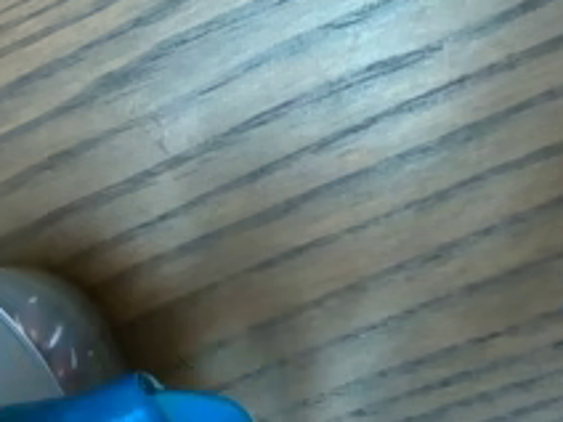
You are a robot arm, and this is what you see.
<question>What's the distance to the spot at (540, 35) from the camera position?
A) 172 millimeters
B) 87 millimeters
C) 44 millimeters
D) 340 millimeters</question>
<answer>A</answer>
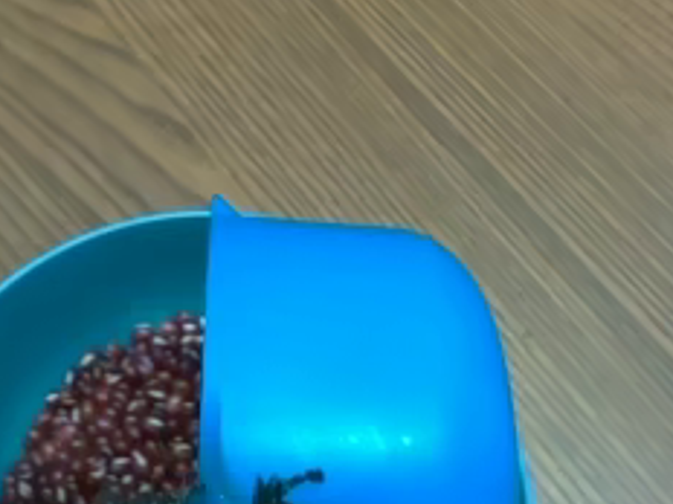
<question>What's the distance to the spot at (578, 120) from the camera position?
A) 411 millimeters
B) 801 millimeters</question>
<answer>A</answer>
